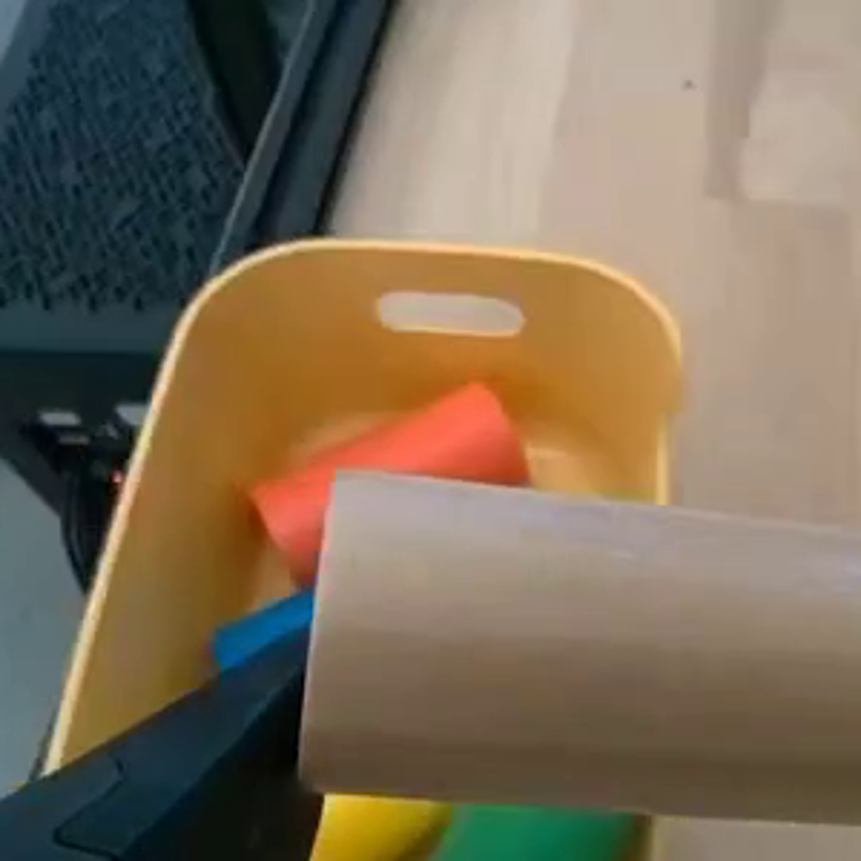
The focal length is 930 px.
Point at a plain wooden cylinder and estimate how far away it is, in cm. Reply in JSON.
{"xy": [641, 661], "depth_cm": 7.9}
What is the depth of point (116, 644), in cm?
15.8
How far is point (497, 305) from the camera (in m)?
0.214
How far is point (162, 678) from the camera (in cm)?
17.1
